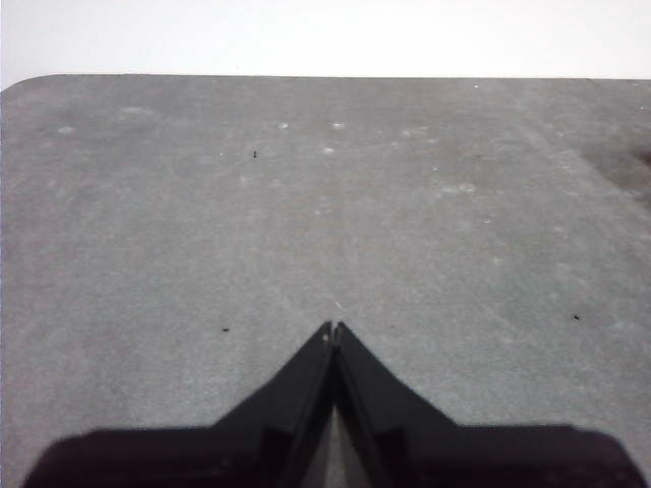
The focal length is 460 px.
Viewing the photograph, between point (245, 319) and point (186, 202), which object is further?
point (186, 202)

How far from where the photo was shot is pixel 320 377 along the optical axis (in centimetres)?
10.2

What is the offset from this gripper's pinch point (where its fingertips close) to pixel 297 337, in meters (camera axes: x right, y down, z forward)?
(-0.021, 0.028, 0.139)

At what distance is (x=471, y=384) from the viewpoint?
0.247 m

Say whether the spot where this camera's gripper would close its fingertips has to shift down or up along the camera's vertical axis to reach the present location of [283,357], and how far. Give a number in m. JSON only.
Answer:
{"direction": "down", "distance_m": 0.037}

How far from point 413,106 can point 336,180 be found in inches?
9.10

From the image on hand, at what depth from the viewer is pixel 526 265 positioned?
0.333 meters

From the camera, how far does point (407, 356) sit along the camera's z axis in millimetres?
262

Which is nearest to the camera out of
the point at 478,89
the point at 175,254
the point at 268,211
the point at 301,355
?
the point at 301,355

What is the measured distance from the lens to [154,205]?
388 millimetres

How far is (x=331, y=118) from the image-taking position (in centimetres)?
56.1

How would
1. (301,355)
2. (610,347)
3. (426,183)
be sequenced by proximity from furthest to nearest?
1. (426,183)
2. (610,347)
3. (301,355)

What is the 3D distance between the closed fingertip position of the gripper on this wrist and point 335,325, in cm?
14.8

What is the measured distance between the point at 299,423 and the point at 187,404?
17.5 centimetres

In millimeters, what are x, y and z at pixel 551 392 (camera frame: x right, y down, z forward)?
(115, 78, 244)

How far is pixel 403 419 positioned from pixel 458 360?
19.3 cm

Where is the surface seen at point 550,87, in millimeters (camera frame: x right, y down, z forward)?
(316, -228, 675)

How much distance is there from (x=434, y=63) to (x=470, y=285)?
0.492m

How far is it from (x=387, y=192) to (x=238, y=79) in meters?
0.378

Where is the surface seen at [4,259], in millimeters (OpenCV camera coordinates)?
(-230, 11, 325)

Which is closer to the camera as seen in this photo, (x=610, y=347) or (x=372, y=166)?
(x=610, y=347)

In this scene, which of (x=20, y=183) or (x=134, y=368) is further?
(x=20, y=183)

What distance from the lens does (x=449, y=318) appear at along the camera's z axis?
0.287 m

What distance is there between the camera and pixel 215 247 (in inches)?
13.48

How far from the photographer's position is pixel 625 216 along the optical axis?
39.2 centimetres

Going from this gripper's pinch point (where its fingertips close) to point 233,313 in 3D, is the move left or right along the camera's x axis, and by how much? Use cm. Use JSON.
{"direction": "left", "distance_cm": 6.2}

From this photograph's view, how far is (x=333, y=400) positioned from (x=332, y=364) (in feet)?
0.044
